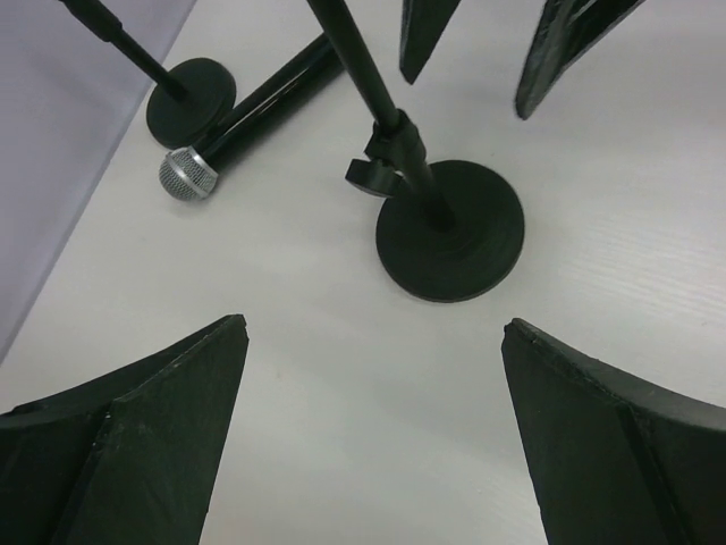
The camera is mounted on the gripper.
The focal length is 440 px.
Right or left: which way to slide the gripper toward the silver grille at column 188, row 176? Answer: left
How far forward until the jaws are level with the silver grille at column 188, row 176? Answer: about 24.5 centimeters
